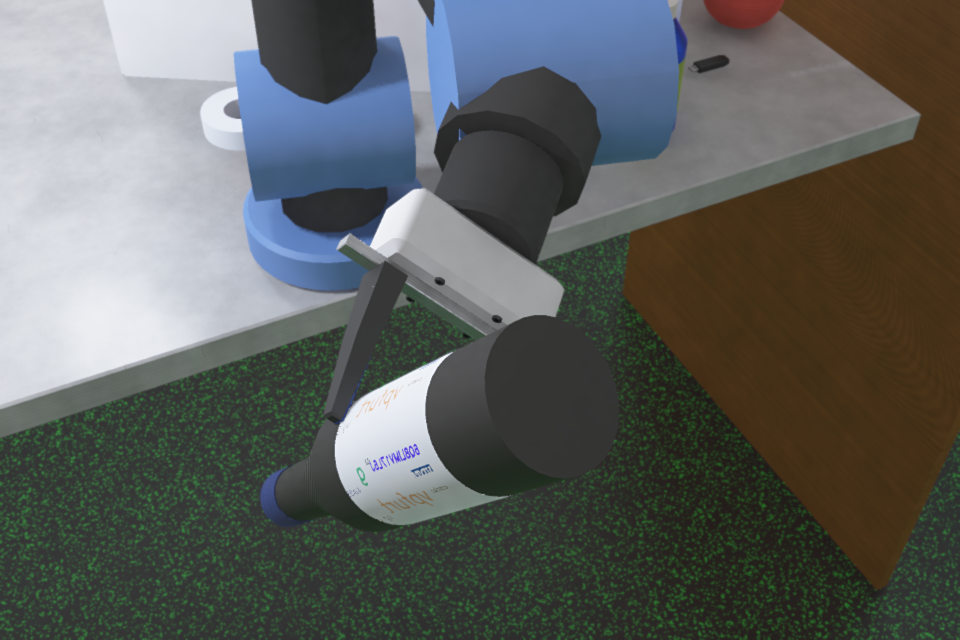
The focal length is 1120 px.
Please tell me whether the plug at <709, 64> or the point at <318, 161> is farther from the camera.
A. the point at <318, 161>
B. the plug at <709, 64>
Answer: B
Report the depth value at the bottle at <459, 432>.
A. 39.8 centimetres
B. 18.8 centimetres
Answer: A
distance from camera to the point at <861, 494>?
A. 168.6 centimetres
B. 85.8 centimetres
C. 22.2 centimetres
D. 43.6 centimetres
Answer: A
Range to the point at <739, 439>?
A. 90.3 centimetres
B. 194.3 centimetres
Answer: B
Checking: how far is the point at <130, 45> from my camera right now?
A. 176.2 centimetres
B. 101.8 centimetres
C. 304.8 centimetres
Answer: B
Kindly provide the distance between the bottle at <459, 432> and the plug at <709, 64>.
A. 74.2 centimetres
B. 47.9 centimetres
Answer: A
Distance of the point at <323, 183> from camera < 200 centimetres?
A. No
B. Yes
Answer: B
Tell me how much more distant the point at <755, 632> is than the point at <422, 75>.
A. 307.1 centimetres
B. 66.1 centimetres
C. 142.5 centimetres
Answer: B
